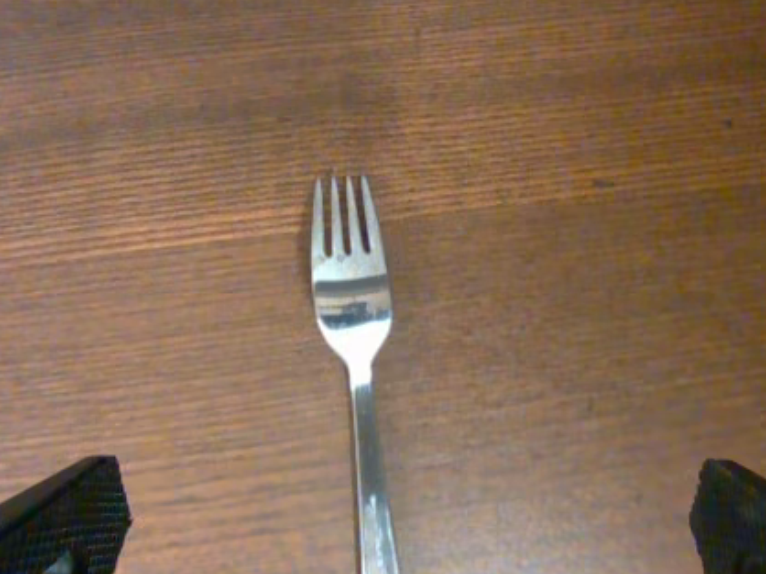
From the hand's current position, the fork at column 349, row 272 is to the left.
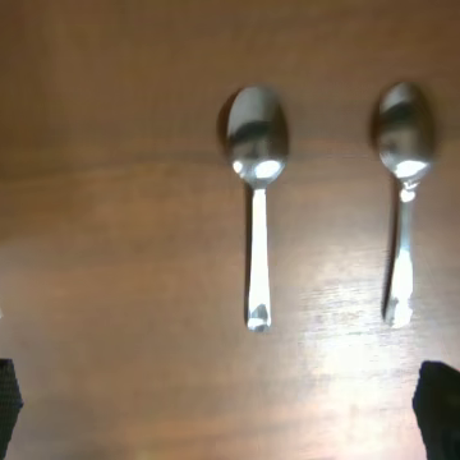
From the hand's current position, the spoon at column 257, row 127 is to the right.
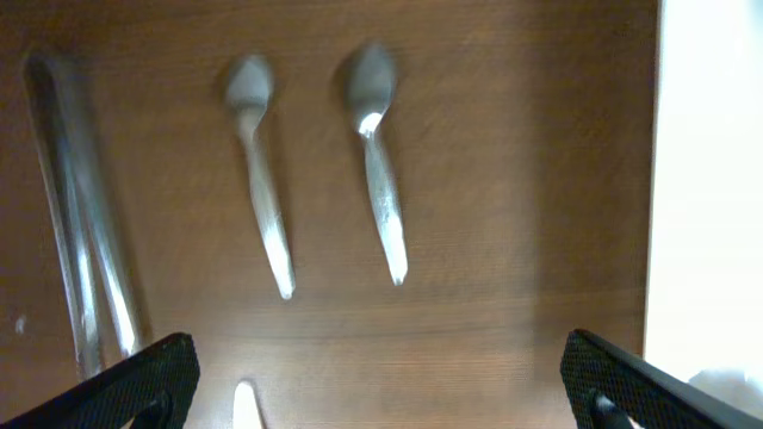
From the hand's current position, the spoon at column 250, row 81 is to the left.
